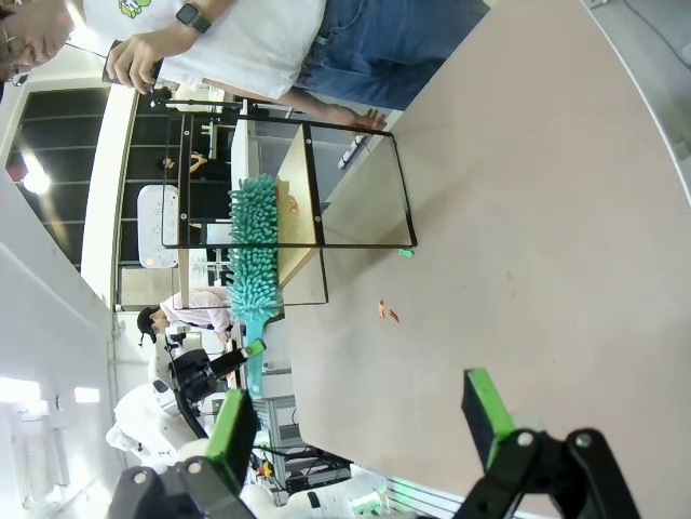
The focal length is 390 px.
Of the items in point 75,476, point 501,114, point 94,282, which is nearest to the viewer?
point 501,114

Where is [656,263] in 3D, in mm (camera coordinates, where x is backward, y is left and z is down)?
(-244, -254, -4)

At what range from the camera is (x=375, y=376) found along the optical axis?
0.709m

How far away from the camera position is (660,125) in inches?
9.06

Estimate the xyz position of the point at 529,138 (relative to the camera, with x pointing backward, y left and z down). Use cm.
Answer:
(-36.9, -19.7, -13.8)

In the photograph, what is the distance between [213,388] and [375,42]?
73.8cm

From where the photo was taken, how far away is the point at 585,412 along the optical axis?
1.003ft

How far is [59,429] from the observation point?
2661 millimetres

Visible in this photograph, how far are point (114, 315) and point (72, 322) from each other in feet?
5.873

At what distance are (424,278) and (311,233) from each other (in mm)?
178

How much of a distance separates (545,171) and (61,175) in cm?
682.0

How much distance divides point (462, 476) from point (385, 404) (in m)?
0.225

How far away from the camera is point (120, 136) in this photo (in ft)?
18.477

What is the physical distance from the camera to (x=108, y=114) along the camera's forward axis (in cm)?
556.6

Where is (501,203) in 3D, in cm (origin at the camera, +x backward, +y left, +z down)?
(-41.6, -17.8, -7.3)

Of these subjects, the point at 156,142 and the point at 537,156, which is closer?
the point at 537,156

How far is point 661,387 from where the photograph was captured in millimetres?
234

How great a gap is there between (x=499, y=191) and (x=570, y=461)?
382 mm

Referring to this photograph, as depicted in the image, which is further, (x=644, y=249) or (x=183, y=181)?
(x=183, y=181)

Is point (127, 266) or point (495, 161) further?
point (127, 266)

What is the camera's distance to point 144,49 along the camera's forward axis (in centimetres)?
53.0

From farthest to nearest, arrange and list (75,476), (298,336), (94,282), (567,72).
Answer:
(94,282), (75,476), (298,336), (567,72)

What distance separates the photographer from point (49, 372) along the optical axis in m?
2.723
